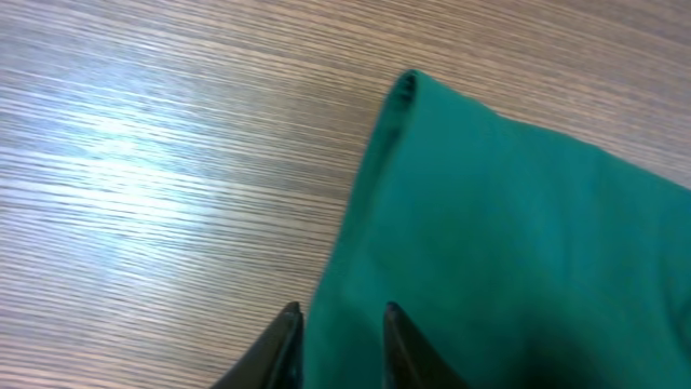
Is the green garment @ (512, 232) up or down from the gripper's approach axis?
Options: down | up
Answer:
down
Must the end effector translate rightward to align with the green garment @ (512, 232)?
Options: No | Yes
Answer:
Yes
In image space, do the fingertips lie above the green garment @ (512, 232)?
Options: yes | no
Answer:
no
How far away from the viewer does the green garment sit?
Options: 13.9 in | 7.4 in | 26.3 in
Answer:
7.4 in
